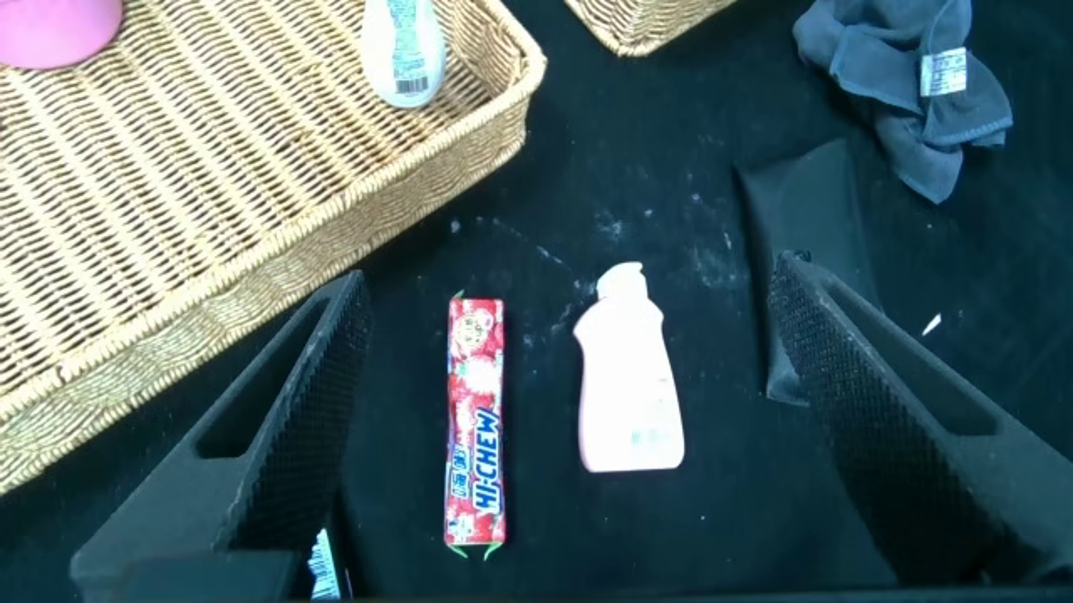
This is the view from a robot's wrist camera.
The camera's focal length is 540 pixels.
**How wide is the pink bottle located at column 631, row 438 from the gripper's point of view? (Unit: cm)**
4.6

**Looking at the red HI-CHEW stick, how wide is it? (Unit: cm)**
2.6

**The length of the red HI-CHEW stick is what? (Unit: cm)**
12.5

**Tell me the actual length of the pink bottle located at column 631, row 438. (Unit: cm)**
11.5

